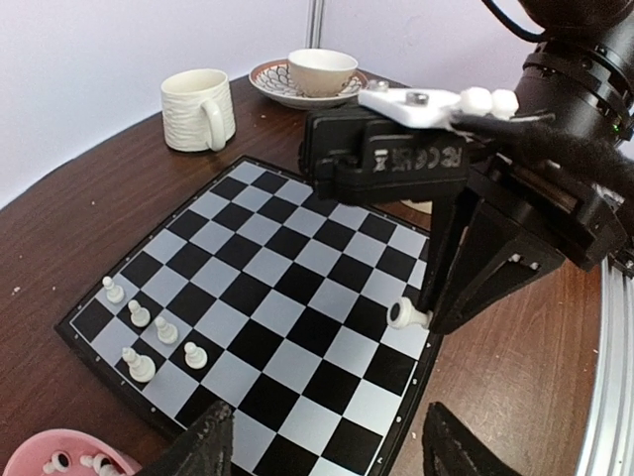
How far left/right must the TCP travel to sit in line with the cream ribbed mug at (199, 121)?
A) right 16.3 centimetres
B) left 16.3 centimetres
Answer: B
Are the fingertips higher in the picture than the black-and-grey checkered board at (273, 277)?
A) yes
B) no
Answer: B
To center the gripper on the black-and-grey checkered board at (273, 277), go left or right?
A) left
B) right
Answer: A
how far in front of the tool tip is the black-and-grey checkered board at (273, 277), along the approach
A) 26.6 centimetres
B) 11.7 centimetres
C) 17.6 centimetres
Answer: C
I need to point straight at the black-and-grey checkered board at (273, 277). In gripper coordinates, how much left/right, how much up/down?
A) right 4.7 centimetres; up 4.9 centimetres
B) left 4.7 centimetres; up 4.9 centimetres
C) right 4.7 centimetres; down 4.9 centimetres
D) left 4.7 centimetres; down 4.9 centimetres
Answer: D
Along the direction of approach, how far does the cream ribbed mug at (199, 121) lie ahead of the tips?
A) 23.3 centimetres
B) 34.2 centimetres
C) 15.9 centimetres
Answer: B
